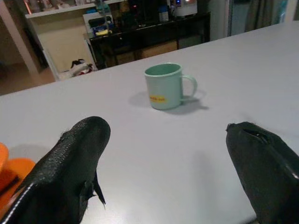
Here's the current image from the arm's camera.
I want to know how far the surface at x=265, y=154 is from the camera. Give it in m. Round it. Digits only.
0.07
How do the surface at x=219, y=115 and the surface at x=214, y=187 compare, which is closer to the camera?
surface at x=214, y=187
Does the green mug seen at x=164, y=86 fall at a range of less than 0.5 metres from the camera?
Yes
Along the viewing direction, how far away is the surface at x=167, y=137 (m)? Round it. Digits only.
0.32
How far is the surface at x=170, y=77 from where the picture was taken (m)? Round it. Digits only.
0.35
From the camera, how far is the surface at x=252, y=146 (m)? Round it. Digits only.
0.08
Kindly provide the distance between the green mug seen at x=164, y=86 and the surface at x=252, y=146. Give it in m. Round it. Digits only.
0.28
